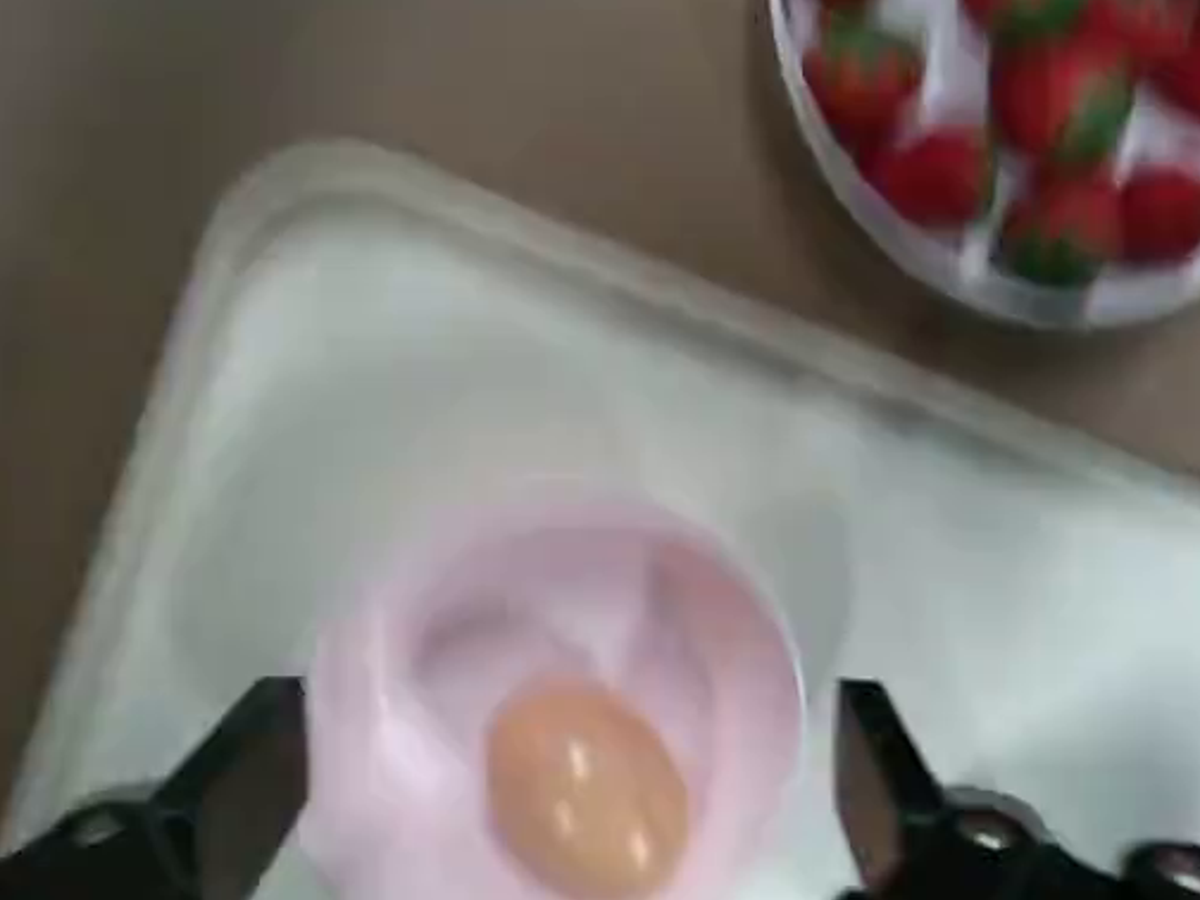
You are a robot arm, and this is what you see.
Q: What would you say the width of the brown egg is? Answer in millimetres.
A: Somewhere near 59 millimeters.
